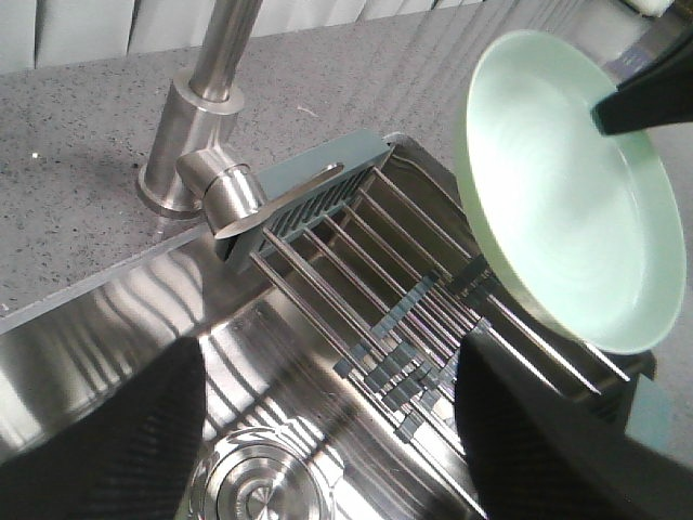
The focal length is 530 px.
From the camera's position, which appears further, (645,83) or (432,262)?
(432,262)

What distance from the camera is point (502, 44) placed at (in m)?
0.302

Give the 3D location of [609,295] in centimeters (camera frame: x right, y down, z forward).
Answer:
(16.9, 3.6, 33.2)

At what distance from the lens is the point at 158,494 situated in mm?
87

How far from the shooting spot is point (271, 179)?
1.426 feet

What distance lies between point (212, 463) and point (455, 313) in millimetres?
279

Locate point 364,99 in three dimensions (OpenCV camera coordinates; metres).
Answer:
(0.033, -0.156, 0.606)

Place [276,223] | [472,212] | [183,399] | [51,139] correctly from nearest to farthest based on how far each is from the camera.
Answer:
[183,399] → [472,212] → [51,139] → [276,223]

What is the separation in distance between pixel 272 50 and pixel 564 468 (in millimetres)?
569

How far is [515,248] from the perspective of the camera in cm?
29.3

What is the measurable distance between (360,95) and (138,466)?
566 mm

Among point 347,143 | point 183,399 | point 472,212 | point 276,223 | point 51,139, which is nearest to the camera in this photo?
point 183,399

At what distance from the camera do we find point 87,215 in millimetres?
340

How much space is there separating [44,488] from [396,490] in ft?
1.684

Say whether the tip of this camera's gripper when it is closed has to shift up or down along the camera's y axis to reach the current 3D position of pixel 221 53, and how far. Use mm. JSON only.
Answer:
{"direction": "up", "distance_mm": 134}

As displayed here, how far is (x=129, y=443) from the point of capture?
0.076m

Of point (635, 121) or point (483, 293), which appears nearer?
point (635, 121)

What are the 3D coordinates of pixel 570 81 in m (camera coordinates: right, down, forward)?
(0.151, -0.100, 0.346)

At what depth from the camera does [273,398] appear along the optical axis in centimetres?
54.4

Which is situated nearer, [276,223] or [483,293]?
[276,223]

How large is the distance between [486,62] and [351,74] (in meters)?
0.350

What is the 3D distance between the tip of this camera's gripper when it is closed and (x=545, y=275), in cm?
21.2

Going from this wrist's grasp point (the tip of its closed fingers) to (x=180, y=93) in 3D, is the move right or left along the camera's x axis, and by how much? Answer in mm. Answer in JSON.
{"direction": "left", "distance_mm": 91}

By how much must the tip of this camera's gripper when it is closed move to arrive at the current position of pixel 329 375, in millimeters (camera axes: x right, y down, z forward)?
(-6, 120, 460)

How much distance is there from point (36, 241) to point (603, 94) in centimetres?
36.1

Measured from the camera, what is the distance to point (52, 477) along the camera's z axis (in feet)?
0.216

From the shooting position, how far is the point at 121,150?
0.387 metres
